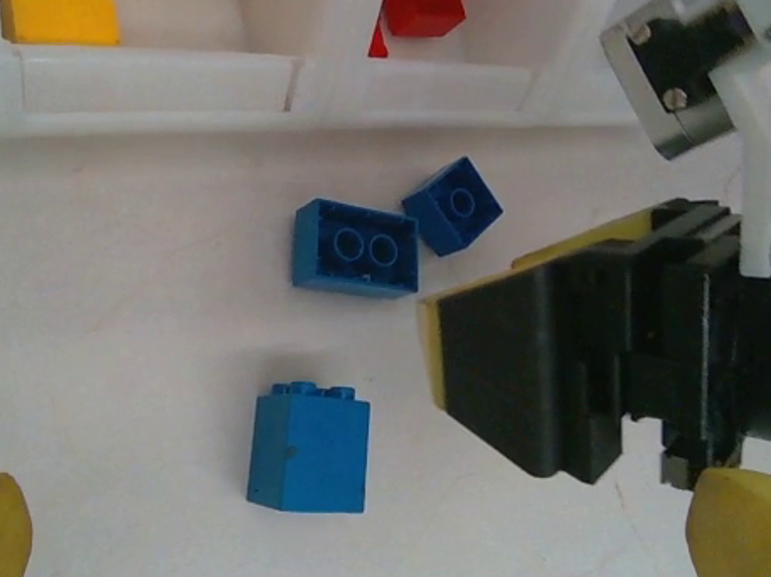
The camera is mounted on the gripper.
Query: What lateral and vertical jog brings the TCP onto the line toward the white tray at pixel (x=160, y=93)? Answer in meters.
Result: 0.063 m to the left; 0.027 m up
Query: Estimate depth: the white tray at pixel (x=160, y=93). Answer in meters.
Result: 0.217 m
